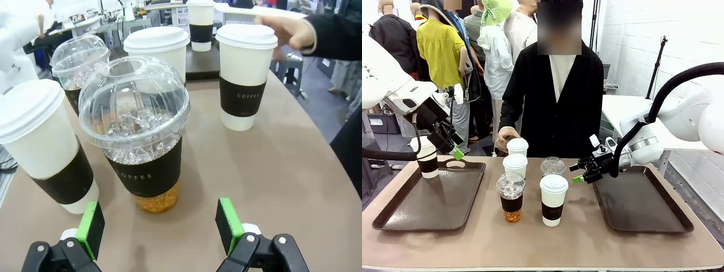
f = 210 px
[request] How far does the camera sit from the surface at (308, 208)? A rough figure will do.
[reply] Approx. 8 inches
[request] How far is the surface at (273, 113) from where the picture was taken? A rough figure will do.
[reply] Approx. 14 inches
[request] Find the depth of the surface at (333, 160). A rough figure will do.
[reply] Approx. 9 inches
